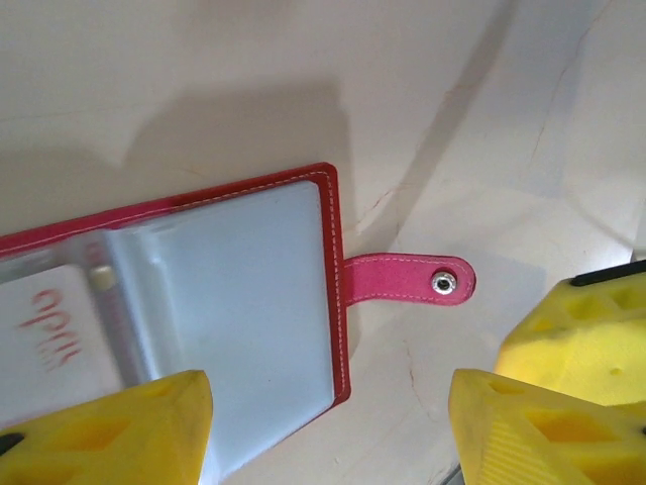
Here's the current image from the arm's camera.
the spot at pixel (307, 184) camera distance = 5 inches
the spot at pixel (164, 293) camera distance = 4 inches
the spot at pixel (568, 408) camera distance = 3 inches
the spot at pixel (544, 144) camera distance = 10 inches
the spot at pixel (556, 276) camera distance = 13 inches
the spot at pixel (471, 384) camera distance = 3 inches
